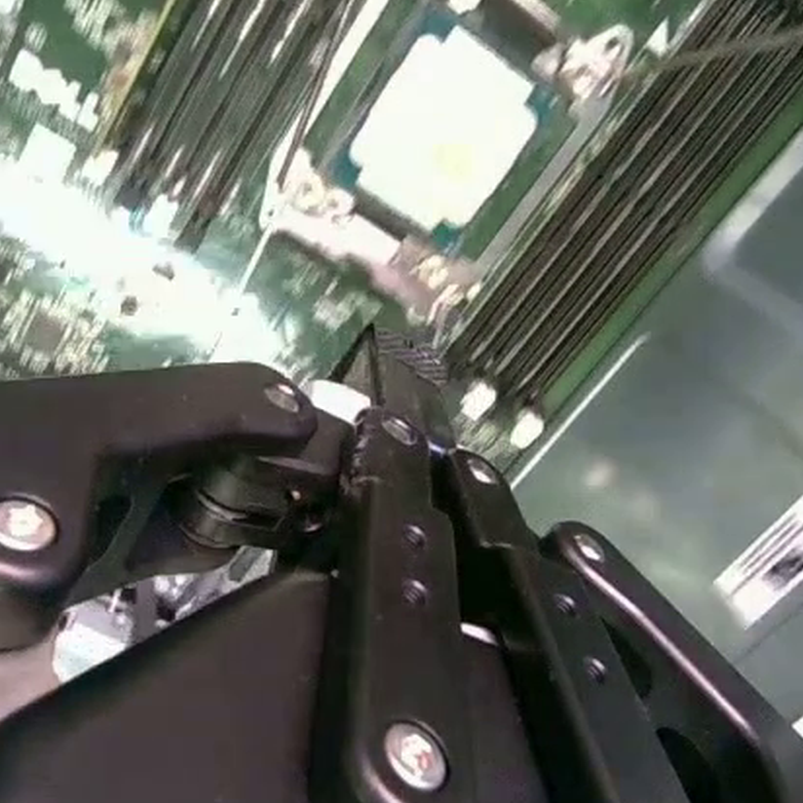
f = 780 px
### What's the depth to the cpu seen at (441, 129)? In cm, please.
around 22.4 cm

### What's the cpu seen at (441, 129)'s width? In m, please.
around 0.044 m

